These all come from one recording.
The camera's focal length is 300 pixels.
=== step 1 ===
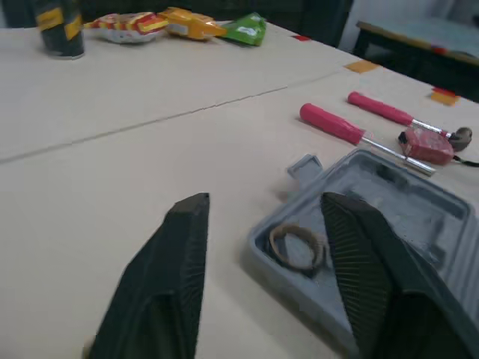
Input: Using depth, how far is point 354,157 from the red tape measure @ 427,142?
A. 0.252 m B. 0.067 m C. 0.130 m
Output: C.
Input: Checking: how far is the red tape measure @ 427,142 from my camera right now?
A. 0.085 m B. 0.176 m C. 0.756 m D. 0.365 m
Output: D.
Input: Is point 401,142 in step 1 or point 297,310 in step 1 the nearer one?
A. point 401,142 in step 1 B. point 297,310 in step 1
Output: B.
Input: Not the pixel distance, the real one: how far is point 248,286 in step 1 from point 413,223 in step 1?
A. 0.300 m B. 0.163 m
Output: B.
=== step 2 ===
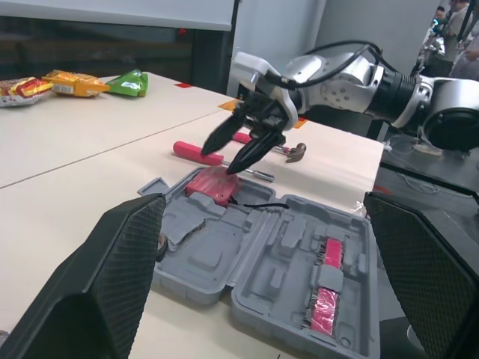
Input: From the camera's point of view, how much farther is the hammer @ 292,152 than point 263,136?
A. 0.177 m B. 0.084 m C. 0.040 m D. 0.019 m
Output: A.
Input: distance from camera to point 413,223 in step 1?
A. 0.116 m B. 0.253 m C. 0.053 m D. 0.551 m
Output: B.
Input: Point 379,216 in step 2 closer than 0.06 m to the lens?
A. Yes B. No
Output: B.
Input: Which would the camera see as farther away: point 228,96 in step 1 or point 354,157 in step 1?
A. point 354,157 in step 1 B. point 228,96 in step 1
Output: B.
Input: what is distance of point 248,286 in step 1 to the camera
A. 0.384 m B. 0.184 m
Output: B.
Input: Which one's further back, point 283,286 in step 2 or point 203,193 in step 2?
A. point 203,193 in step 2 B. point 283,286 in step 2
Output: A.
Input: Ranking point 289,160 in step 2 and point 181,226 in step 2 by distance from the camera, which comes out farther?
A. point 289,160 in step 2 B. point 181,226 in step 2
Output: A.
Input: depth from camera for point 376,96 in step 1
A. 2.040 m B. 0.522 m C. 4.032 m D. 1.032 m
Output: B.
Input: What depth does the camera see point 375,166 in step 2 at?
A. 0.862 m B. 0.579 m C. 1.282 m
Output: B.
